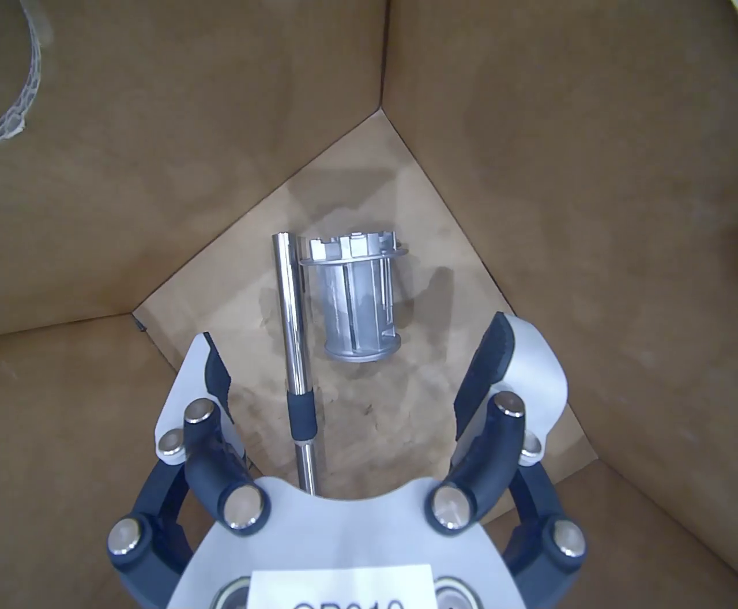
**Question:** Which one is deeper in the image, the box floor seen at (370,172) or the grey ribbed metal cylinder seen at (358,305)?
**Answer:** box floor

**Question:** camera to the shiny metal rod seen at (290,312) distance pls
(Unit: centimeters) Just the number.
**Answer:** 17.5

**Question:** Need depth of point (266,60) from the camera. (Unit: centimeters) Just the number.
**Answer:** 8.9

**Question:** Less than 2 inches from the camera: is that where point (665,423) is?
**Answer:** no

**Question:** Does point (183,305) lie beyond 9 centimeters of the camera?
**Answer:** yes

